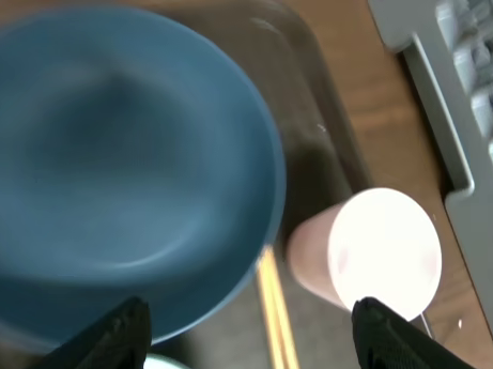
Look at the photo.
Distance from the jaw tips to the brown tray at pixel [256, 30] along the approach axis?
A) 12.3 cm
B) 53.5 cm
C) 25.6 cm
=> C)
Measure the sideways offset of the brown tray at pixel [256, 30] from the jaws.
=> 0.4 cm right.
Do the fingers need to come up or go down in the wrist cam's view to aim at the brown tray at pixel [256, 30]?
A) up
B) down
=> A)
